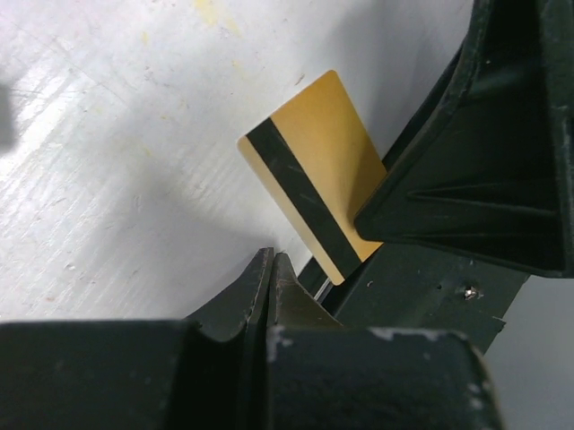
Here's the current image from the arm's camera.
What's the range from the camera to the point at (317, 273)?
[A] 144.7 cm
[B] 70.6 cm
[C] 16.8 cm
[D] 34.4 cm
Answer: [C] 16.8 cm
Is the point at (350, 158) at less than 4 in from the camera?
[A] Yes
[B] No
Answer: [B] No
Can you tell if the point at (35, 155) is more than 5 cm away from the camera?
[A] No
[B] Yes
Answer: [B] Yes
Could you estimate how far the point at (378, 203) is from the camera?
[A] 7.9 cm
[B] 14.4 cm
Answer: [B] 14.4 cm
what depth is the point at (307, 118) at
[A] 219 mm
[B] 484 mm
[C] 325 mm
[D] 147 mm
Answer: [D] 147 mm
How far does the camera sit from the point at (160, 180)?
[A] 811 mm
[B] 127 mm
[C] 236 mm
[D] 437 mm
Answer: [B] 127 mm
